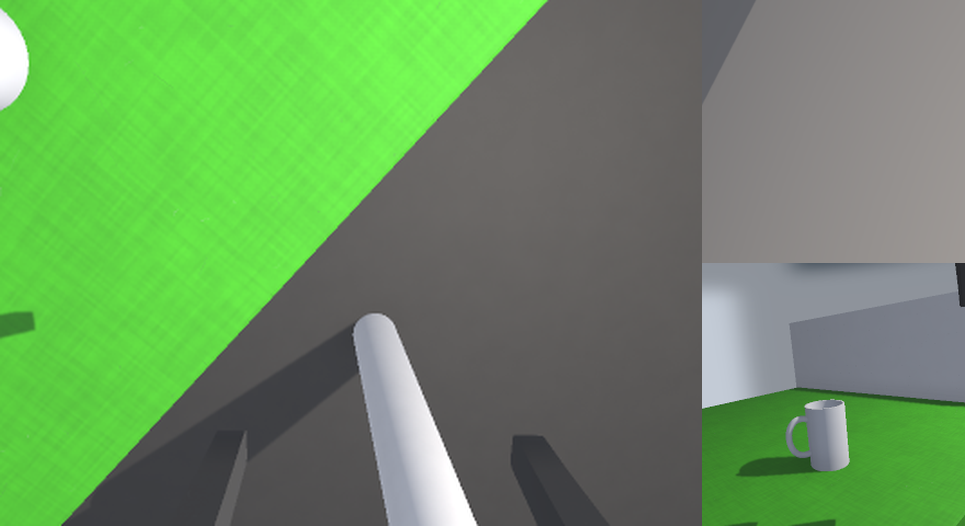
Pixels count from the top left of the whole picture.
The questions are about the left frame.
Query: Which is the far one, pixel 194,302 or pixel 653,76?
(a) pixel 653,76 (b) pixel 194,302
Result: a
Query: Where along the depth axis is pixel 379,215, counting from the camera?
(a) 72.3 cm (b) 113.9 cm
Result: b
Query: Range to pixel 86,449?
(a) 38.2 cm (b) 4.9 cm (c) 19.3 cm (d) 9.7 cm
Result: a
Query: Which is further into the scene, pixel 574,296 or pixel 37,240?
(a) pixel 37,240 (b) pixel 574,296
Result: b
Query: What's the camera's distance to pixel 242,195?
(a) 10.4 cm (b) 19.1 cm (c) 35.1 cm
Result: c
